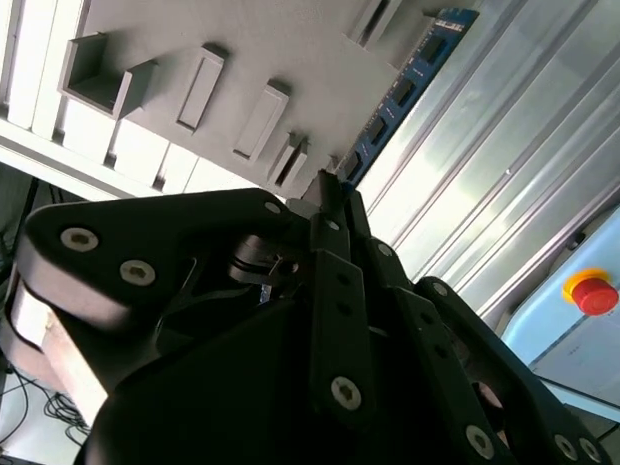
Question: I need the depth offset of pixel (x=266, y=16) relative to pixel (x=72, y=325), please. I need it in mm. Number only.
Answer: 176

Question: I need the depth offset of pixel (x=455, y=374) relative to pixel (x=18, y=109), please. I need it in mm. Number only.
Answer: -202

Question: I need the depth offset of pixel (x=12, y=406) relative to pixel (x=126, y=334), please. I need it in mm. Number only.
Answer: 1529

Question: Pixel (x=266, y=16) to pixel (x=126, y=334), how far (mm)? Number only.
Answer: 234

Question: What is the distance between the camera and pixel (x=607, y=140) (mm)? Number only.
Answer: 295

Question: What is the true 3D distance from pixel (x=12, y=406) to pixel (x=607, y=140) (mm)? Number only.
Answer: 2096

